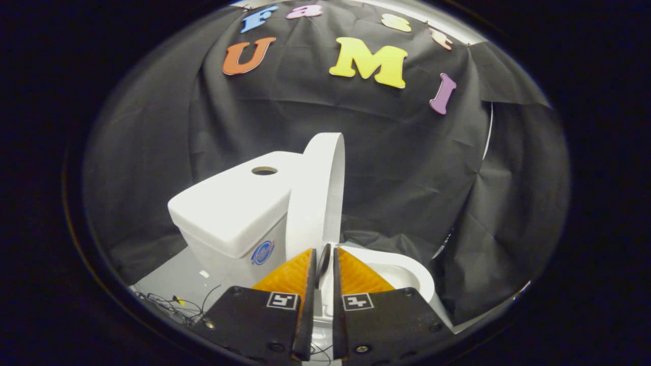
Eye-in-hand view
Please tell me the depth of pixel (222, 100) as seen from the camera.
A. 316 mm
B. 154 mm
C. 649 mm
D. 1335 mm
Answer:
C. 649 mm
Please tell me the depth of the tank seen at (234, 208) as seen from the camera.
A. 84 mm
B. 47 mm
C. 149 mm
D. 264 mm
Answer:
C. 149 mm
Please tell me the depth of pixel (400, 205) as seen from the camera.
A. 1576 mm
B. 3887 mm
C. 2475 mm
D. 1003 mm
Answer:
D. 1003 mm
